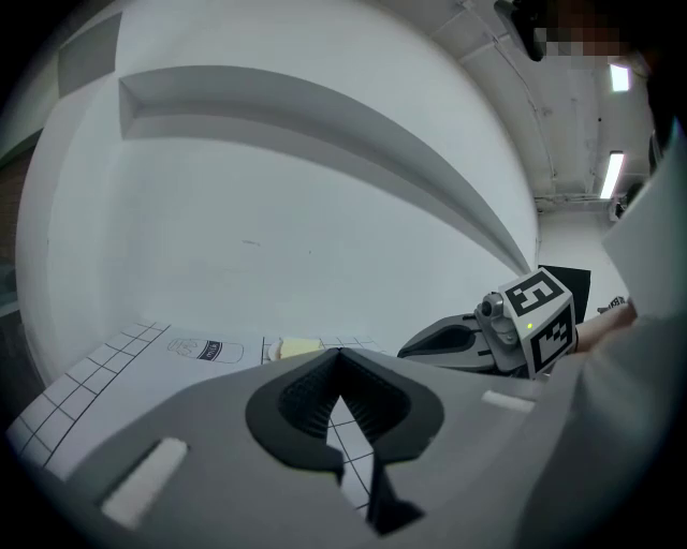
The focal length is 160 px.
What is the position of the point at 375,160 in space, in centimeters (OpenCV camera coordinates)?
(12.1, -43.2, 54.0)

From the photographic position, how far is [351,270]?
56.4 centimetres

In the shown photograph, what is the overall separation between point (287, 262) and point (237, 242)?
15.3 centimetres

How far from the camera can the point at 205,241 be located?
0.364 meters

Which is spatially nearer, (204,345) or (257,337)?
(204,345)

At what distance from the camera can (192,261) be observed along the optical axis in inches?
13.97

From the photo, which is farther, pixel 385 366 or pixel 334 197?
pixel 334 197

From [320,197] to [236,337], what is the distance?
0.500 metres

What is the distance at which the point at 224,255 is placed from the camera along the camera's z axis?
39.3cm

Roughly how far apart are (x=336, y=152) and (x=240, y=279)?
0.510 metres

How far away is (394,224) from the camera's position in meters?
0.616

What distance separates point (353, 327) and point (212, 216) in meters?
0.596

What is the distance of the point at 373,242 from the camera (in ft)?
1.921

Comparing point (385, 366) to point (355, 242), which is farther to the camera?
point (355, 242)

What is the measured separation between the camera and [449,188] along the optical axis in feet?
2.212

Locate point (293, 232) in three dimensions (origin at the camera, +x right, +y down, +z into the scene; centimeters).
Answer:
(-14.9, -12.2, 46.5)

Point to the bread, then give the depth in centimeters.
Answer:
[295, 347], 40.9 centimeters

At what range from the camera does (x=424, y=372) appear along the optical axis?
7.1 centimetres
